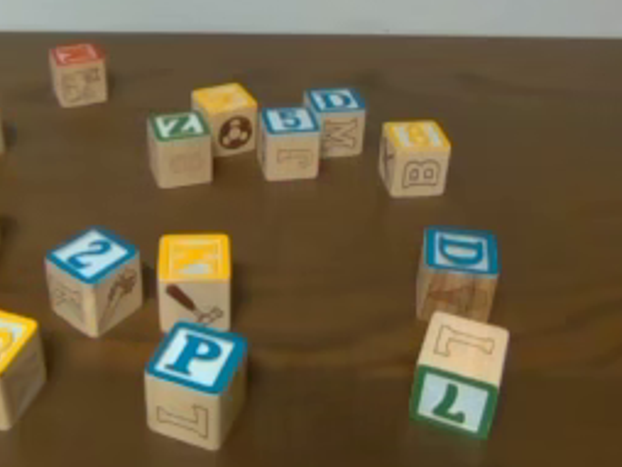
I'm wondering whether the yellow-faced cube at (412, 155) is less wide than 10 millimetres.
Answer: no
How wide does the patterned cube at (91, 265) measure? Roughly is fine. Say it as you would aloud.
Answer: forty-five millimetres
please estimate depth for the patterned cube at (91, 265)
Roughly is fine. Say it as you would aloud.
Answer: three hundred thirty-four millimetres
